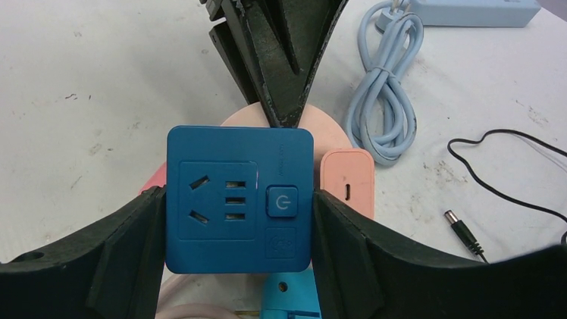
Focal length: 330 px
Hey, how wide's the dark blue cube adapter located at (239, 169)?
About 5.7 centimeters, judging by the image.
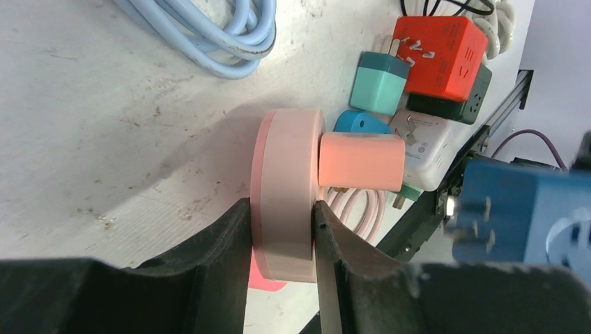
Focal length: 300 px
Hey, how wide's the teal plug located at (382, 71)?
About 4.2 centimeters, judging by the image.
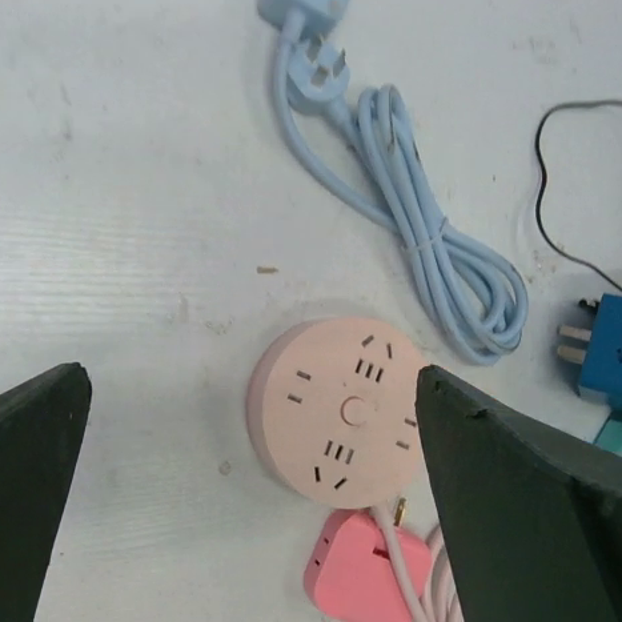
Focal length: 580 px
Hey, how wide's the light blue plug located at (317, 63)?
About 3.4 centimeters, judging by the image.
